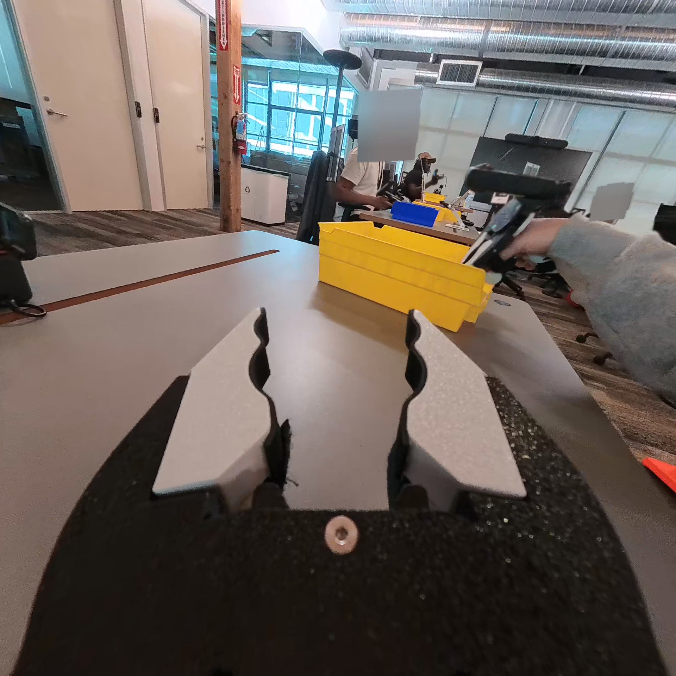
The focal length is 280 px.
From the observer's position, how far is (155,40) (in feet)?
10.904

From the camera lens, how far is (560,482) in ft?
0.203

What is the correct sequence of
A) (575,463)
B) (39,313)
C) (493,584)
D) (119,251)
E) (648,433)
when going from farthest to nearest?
1. (648,433)
2. (119,251)
3. (39,313)
4. (575,463)
5. (493,584)

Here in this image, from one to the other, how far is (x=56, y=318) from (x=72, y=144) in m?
4.164

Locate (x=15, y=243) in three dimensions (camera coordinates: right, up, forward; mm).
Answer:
(-324, 95, 285)

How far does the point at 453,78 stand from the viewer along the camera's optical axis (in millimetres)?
4996

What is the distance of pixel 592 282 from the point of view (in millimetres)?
365

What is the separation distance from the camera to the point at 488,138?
15.659ft

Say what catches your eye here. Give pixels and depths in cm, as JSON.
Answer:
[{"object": "grey table", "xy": [110, 365], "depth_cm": 24.6}, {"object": "yellow bin", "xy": [395, 278], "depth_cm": 45.4}, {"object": "dark bag", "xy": [14, 263], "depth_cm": 28.7}]

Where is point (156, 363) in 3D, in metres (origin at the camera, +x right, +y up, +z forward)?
(-0.166, -0.024, 0.258)

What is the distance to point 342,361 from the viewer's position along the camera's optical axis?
1.038 feet

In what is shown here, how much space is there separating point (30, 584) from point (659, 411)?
8.453ft

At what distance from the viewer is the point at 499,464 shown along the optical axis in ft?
0.214

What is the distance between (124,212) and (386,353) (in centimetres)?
447.4

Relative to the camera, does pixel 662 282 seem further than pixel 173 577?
Yes

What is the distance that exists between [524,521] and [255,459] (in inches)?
2.28

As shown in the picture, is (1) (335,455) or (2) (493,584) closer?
(2) (493,584)

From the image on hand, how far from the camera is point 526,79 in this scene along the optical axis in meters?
4.619
